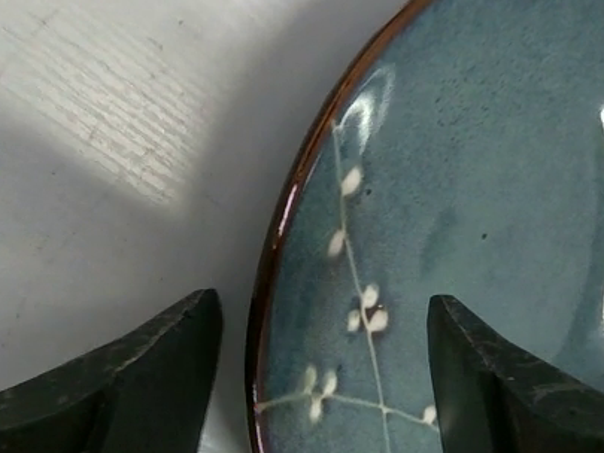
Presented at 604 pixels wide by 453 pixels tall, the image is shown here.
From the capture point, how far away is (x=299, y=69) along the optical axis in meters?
0.15

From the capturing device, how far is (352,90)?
5.49 inches

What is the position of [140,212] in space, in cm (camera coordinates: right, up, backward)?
(-3.7, 0.3, -13.9)

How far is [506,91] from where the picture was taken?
0.595ft

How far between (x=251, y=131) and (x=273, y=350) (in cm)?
5.5

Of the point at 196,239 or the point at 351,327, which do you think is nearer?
the point at 196,239

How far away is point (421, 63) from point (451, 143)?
0.03 m

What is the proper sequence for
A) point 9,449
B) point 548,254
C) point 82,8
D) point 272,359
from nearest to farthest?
1. point 9,449
2. point 82,8
3. point 272,359
4. point 548,254

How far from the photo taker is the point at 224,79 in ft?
0.47

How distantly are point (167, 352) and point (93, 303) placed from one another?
37 mm

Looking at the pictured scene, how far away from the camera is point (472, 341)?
0.10 m

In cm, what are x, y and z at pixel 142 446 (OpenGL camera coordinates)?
(-2.6, -3.6, -9.8)

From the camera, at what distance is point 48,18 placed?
4.75 inches

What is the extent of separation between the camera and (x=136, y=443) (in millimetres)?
95

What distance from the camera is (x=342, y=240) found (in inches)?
6.32

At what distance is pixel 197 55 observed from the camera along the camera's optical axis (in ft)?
0.45

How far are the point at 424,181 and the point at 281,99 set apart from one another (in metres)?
0.05

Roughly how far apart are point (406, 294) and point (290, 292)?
0.164ft

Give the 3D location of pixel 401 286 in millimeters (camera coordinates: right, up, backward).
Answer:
(31, -19, -180)

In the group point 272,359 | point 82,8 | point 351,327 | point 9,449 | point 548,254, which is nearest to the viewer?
point 9,449

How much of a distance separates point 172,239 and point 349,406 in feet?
0.24

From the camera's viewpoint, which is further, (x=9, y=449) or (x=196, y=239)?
(x=196, y=239)
